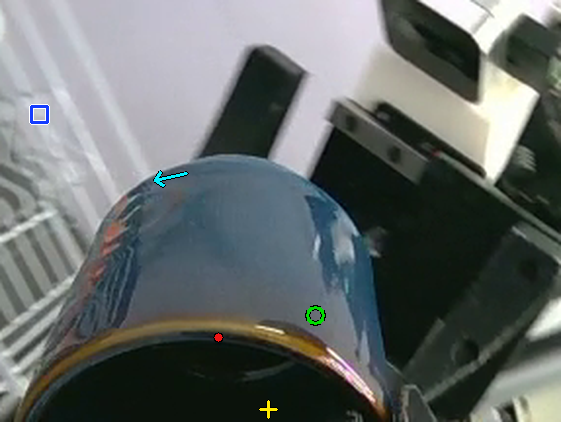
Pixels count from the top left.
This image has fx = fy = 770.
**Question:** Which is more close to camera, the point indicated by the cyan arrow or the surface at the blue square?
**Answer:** The point indicated by the cyan arrow.

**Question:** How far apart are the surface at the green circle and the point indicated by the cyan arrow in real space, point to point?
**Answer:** 5.6 cm.

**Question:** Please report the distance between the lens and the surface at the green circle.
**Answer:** 12.7 cm.

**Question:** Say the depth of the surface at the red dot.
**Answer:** 11.8 cm.

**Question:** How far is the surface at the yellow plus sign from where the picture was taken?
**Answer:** 17.4 cm.

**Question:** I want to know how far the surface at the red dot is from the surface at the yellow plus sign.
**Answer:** 6.3 cm.

